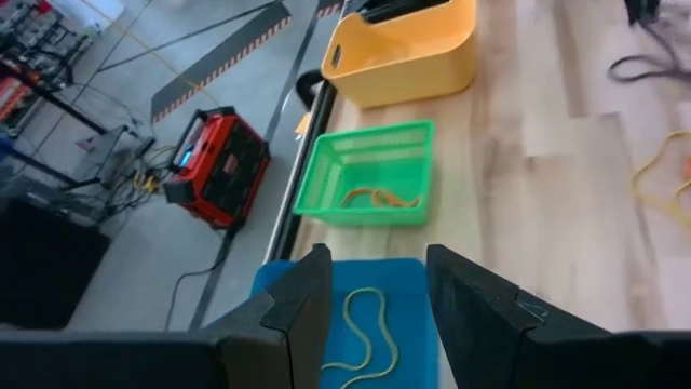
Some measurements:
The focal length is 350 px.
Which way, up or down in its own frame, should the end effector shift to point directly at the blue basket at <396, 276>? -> For pointing at the blue basket at <396, 276>, the required vertical shift in the end effector's frame is down.
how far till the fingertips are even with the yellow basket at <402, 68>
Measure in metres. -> Estimated 0.354 metres.
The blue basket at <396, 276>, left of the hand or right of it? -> Going by the photo, right.
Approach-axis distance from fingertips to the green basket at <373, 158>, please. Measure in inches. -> 13.4 inches or so.
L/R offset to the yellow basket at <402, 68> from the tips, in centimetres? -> Best guess: 5.3 centimetres right.
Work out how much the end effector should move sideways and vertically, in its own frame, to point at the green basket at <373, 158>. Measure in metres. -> It's 0.020 metres right and 0.050 metres down in the gripper's frame.
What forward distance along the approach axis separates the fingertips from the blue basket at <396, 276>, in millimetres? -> Still 187 millimetres.
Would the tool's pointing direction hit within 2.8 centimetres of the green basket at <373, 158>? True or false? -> false
